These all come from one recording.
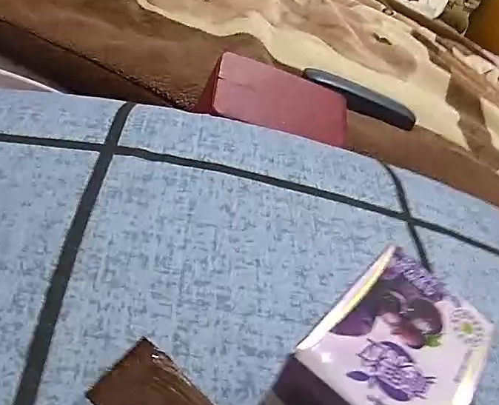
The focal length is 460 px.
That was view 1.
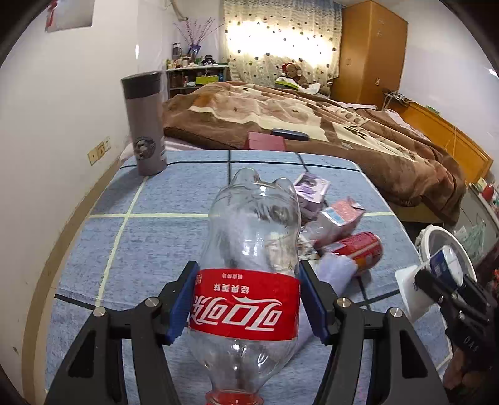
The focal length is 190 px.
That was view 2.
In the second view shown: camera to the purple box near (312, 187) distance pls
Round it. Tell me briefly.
Roughly 11 inches from the viewpoint.
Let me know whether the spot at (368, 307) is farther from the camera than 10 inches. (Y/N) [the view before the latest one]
N
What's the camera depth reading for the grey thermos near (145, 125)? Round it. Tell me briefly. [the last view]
11 inches.
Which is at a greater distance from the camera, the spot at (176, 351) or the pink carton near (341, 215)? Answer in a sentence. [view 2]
My answer is the pink carton near (341, 215).
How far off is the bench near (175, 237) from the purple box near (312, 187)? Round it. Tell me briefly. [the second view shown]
roughly 8 inches
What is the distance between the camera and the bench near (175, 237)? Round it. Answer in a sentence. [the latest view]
It's about 10 inches away.
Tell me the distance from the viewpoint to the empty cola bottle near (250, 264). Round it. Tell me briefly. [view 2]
Depth: 4 inches.
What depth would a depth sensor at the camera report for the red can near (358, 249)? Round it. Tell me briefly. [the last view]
Estimated at 7 inches.
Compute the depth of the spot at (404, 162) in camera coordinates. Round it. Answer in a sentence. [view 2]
It's roughly 24 inches from the lens.
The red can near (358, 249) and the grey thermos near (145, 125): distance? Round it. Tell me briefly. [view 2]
Close to 14 inches.
